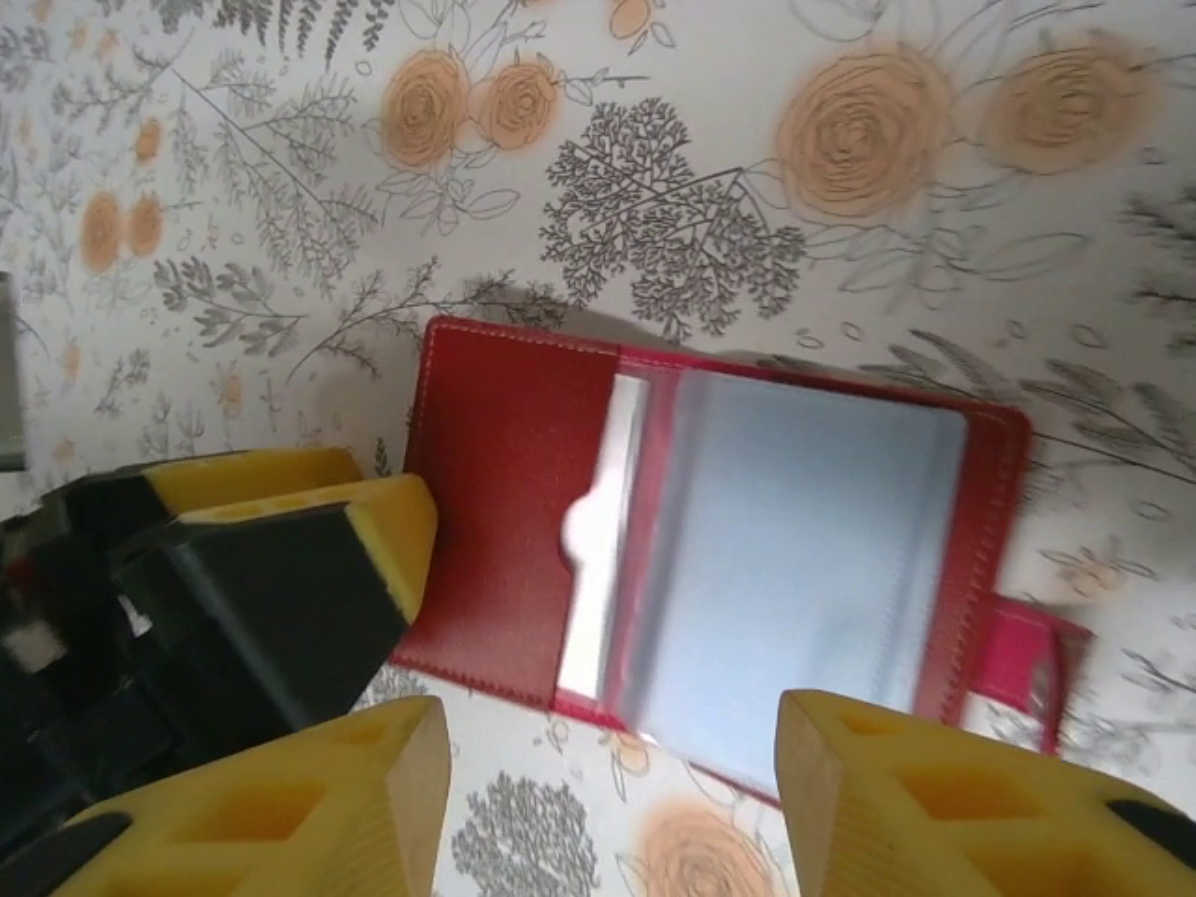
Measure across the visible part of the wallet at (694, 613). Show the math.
Physical span ≈ 10.0 cm
Endpoints: (674, 749), (731, 363)
Span in the image = √((731 - 674)² + (749 - 363)²) = 390 px
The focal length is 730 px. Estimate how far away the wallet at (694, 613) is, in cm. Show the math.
Distance from the camera = focal length · physical span / span in the image = 730 · 10.0 / 390 = 18.7 cm
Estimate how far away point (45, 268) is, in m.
0.385
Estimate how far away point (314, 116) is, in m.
0.274
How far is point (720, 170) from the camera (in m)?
0.191
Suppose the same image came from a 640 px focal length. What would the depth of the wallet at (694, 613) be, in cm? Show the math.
Distance from the camera = focal length · physical span / span in the image = 640 · 10.0 / 390 = 16.4 cm
